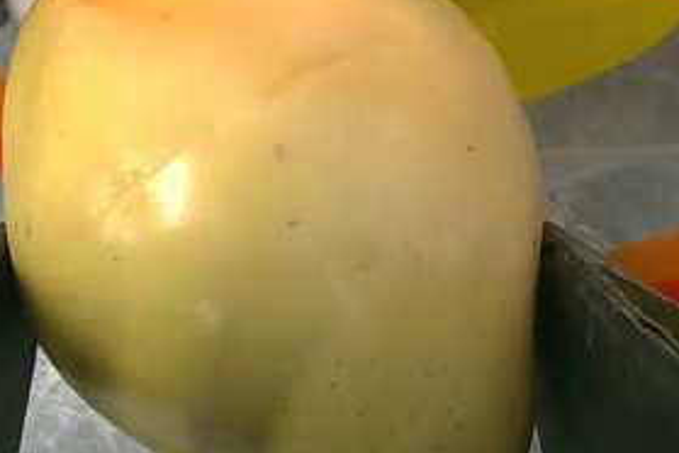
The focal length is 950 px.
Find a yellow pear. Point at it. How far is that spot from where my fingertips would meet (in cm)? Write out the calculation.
Where the fingertips would meet: pixel (280, 235), depth ≈ 14.9 cm
Yellow pear: pixel (273, 174), depth ≈ 10.1 cm
Ahead = object depth - fingertip depth = 10.1 - 14.9 = -4.8 cm
Right of the fingertips ≈ 0.0 cm
Down from the fingertips ≈ -1.2 cm
Distance = sqrt(ahead^2 + right^2 + down^2) = sqrt((-4.8)^2 + 0.0^2 + (-1.2)^2) = 4.9 cm
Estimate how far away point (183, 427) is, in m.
0.109
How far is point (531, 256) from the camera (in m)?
0.120
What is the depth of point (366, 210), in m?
0.102
